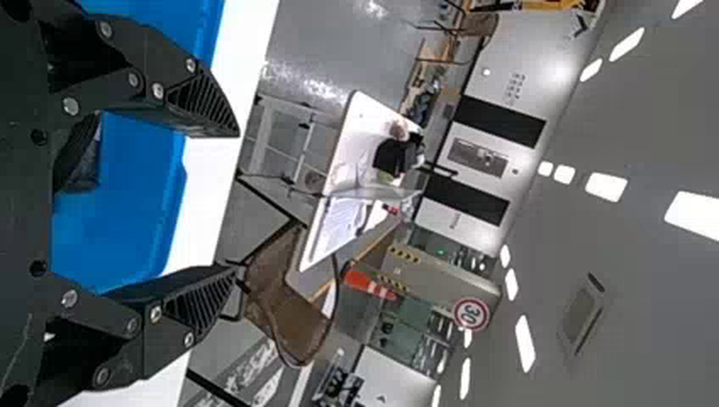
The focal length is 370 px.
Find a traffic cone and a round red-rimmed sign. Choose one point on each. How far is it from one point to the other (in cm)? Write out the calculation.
Traffic cone: pixel (358, 282), depth ~ 498.0 cm
Round red-rimmed sign: pixel (470, 311), depth ~ 495.5 cm
Gap in the image plane ~ 156.2 cm
Depth gap = 498.0 - 495.5 = 2.5 cm
Total distance = sqrt(gap in the image plane**2 + depth gap**2) = sqrt(156.2**2 + 2.5**2) = 156.2 cm
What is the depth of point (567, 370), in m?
3.611
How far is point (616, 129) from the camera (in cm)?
492.4
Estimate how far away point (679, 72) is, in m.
3.851
